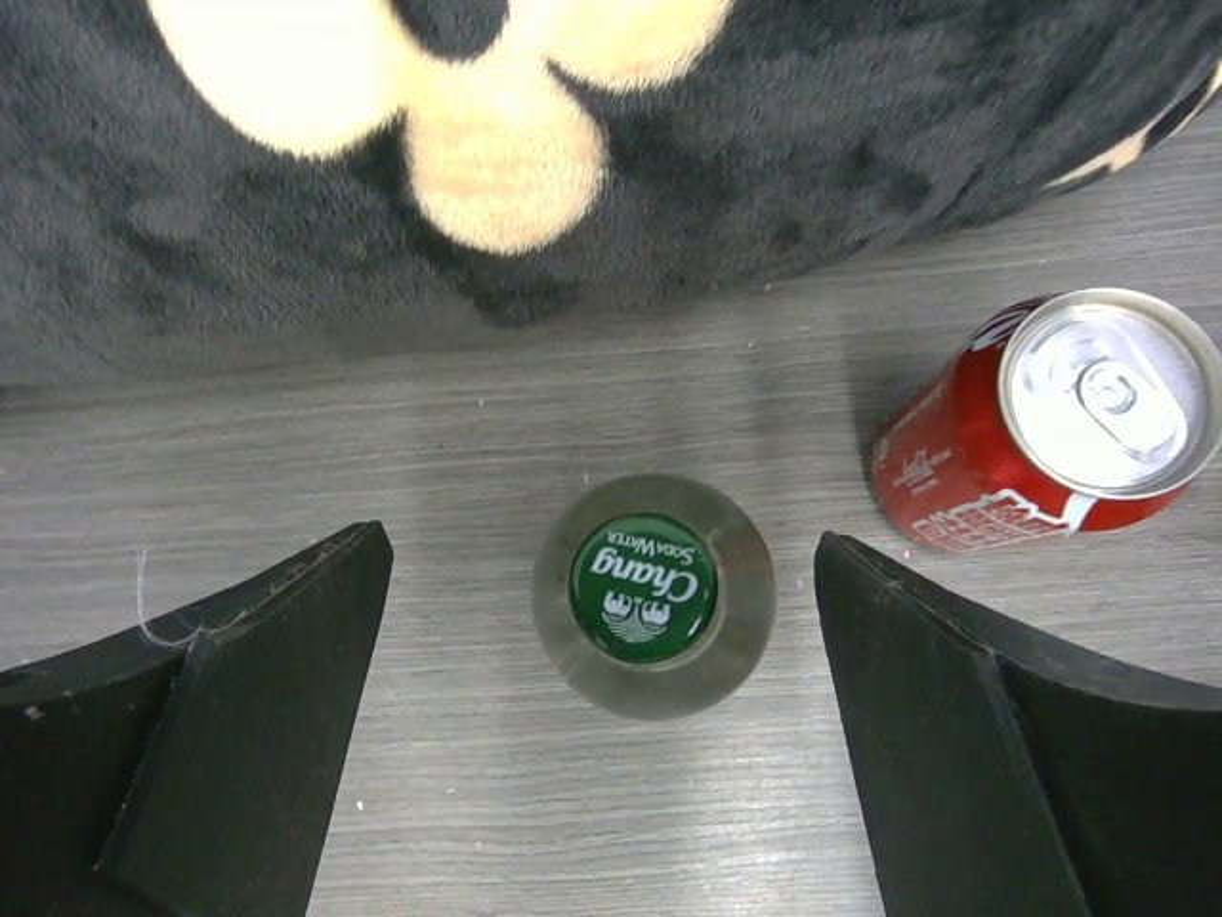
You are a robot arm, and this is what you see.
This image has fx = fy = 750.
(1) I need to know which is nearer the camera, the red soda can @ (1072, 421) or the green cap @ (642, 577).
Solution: The green cap is nearer the lens.
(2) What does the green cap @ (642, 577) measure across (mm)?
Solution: Looks like 26mm.
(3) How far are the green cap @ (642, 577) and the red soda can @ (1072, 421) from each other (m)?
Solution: I'd say 0.123m.
